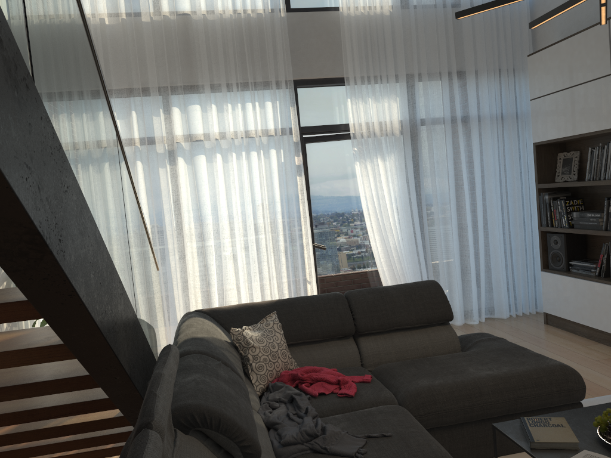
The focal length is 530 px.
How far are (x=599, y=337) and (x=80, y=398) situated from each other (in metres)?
3.94

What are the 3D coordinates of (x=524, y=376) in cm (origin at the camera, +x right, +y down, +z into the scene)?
(111, 75, 268)

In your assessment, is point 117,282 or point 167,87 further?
point 167,87

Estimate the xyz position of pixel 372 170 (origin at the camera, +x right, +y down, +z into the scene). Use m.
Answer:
(0.61, -0.53, 4.86)

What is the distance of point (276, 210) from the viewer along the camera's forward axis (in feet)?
16.2

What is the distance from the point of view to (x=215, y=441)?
1.77 m

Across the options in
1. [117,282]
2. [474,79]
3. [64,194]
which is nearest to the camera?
[64,194]

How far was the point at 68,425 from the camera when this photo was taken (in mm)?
2271

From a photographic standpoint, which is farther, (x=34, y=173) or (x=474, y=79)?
(x=474, y=79)

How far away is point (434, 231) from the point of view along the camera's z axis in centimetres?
511

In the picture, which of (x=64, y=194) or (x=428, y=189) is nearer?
(x=64, y=194)

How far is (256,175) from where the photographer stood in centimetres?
485

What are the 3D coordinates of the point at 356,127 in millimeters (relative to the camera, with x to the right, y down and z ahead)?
(466, -930, 4838)

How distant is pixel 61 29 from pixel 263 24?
12.0 ft

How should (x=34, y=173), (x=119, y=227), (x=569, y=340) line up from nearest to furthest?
(x=34, y=173), (x=119, y=227), (x=569, y=340)

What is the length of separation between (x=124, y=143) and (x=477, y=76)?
3345 mm

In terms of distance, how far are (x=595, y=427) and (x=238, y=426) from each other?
4.90 ft

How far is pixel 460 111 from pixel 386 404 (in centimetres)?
353

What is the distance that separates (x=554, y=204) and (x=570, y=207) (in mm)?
170

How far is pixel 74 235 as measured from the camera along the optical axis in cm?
114

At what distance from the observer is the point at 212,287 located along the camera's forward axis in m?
4.81

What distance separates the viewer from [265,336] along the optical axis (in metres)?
2.96

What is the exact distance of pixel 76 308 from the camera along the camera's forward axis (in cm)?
118
